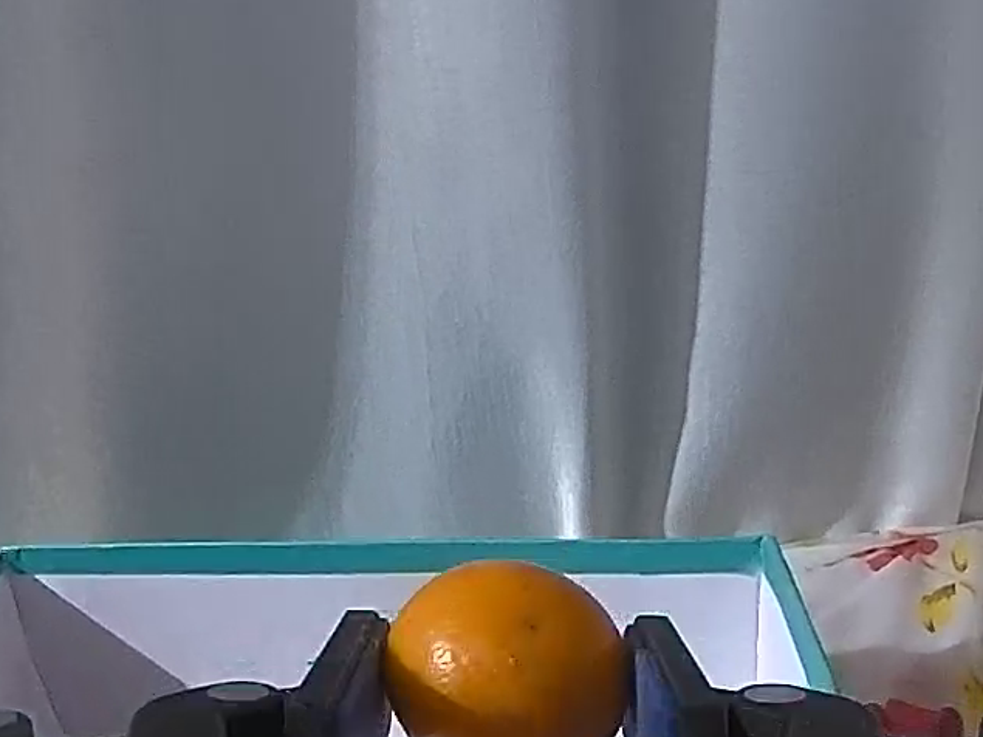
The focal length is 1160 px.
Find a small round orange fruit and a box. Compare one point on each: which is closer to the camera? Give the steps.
Small round orange fruit: pixel (505, 666), depth ≈ 12.5 cm
Box: pixel (59, 632), depth ≈ 41.8 cm
Comparison: 12.5 < 41.8
Closer: small round orange fruit
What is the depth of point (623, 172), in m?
0.441
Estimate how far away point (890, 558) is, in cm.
52.7
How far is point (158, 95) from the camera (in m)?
0.402
